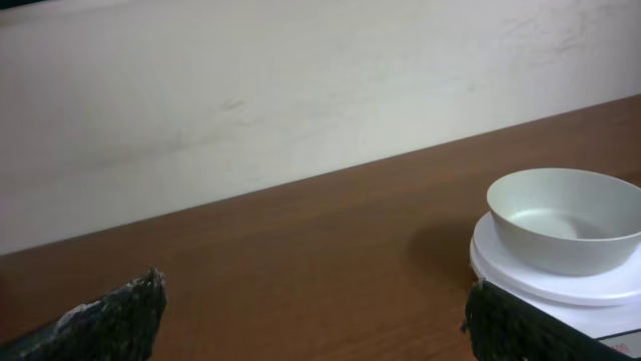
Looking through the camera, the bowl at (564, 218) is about 32.4 centimeters away.
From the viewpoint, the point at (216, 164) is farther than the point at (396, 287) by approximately 26.1 centimeters.
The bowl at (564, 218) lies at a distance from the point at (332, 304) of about 25.1 centimeters.
